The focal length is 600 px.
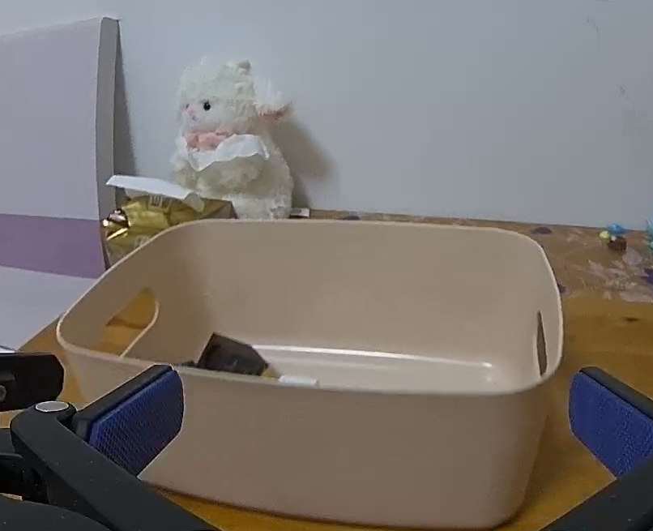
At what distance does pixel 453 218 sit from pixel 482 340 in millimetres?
344

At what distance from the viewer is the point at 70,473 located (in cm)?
7.3

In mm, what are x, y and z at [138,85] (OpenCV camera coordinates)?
(-285, -263, 848)

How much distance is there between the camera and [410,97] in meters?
0.734

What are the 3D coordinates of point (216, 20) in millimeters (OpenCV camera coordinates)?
(-154, -328, 768)

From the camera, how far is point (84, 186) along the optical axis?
84.0cm

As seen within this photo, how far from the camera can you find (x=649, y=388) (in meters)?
0.428

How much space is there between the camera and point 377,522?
1.080 ft

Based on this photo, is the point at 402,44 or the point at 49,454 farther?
the point at 402,44

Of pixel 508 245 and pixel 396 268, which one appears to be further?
pixel 396 268

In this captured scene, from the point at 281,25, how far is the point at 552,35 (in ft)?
1.129

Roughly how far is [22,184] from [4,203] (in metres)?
0.060

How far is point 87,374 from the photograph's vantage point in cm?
32.9

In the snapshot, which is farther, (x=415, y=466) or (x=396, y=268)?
(x=396, y=268)

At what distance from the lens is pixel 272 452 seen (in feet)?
1.031

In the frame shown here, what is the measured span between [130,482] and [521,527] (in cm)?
31.7

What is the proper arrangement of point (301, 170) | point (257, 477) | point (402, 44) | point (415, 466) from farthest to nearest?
point (301, 170) → point (402, 44) → point (257, 477) → point (415, 466)

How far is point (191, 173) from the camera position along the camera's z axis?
0.724 meters

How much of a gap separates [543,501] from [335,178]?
0.555 metres

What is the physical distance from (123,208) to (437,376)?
1.424ft

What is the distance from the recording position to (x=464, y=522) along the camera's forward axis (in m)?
0.316

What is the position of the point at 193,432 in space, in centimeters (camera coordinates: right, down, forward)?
(-7.5, 9.3, 32.4)

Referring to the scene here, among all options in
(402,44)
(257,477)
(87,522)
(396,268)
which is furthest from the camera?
(402,44)
